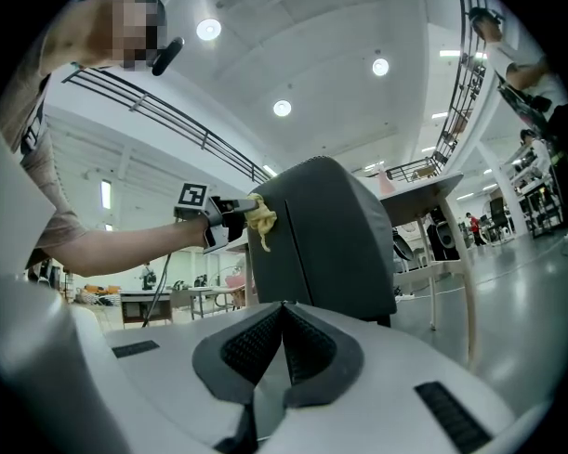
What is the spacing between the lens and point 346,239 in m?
0.281

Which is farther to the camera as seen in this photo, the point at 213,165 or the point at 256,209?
the point at 213,165

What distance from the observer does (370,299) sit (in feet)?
0.830

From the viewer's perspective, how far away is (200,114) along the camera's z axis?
2695mm

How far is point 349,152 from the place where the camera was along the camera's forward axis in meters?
6.360

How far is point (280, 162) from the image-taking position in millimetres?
5530

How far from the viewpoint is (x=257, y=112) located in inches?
155.27

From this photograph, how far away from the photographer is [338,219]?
29.0 cm

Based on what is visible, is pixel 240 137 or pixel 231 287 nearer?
pixel 231 287

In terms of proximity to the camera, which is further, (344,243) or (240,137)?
(240,137)

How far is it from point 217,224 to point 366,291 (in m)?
0.350

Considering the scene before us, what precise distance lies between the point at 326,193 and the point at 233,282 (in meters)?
1.810

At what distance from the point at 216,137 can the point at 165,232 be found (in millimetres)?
3557

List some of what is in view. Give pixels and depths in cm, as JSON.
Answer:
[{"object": "chair", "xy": [331, 237], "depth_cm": 29.7}]

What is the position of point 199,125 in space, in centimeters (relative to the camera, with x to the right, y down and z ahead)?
(-181.4, -220.1, 240.0)

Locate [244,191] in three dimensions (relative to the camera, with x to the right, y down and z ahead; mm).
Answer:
(-850, -773, 2966)

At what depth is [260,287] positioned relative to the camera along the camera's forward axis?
397 millimetres

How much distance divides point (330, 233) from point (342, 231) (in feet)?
0.086
